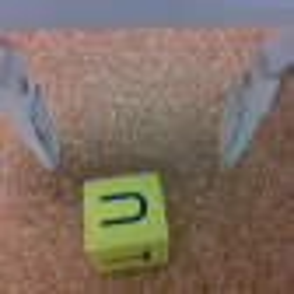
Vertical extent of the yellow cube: 3 cm
